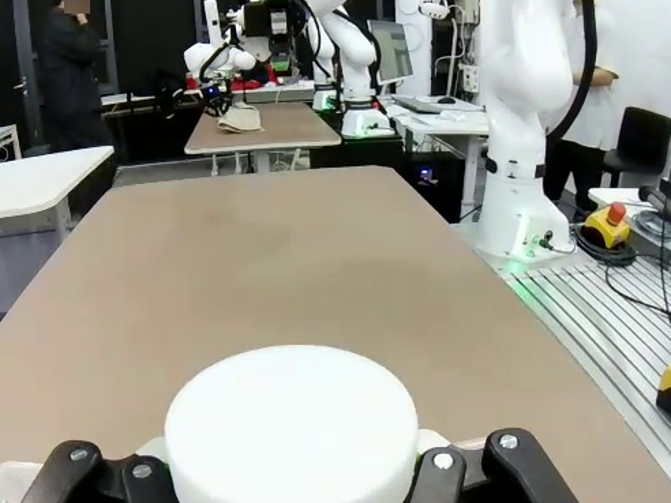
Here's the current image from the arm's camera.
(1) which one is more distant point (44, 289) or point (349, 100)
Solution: point (349, 100)
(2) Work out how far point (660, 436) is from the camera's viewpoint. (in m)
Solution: 0.481
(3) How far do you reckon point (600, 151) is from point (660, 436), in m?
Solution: 2.294
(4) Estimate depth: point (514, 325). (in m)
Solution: 0.472
